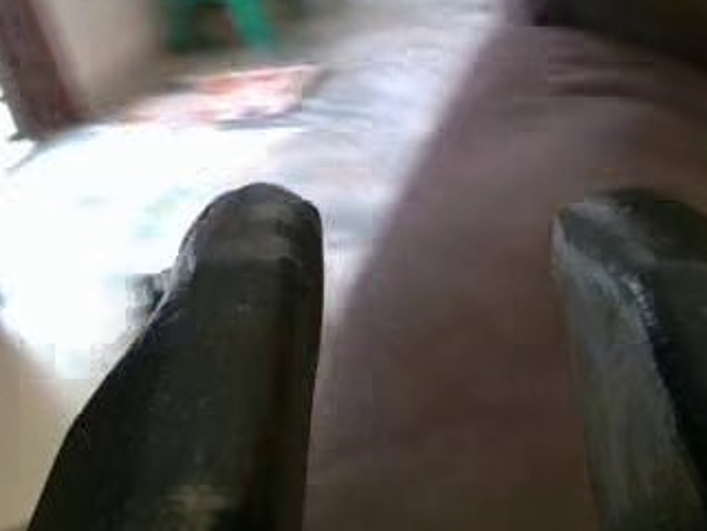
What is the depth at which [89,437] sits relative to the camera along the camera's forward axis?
0.214ft

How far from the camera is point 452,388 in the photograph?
333 millimetres

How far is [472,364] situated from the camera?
0.341 metres

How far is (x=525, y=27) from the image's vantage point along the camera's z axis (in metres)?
0.747

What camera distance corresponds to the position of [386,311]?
39.2cm

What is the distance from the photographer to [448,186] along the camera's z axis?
1.592 ft

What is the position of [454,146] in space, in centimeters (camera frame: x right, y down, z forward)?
(6.3, -7.4, 54.2)

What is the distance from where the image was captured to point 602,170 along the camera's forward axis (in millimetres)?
464

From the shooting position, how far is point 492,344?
0.349 meters

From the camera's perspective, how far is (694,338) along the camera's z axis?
0.221 feet
